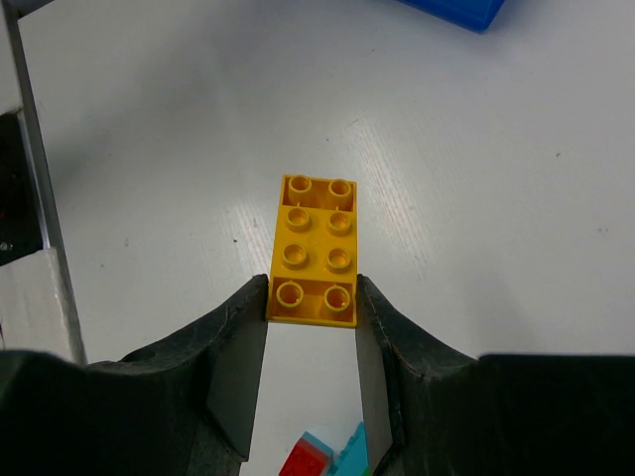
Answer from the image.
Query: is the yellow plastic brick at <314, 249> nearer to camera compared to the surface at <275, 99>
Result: Yes.
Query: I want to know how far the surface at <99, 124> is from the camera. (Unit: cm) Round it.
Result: Looks like 49 centimeters.
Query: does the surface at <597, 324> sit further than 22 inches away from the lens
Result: No.
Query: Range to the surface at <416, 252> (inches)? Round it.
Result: That's 15 inches.
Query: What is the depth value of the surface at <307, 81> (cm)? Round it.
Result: It's 45 centimeters away.
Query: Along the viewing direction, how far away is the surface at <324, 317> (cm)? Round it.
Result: 13 centimeters, roughly.
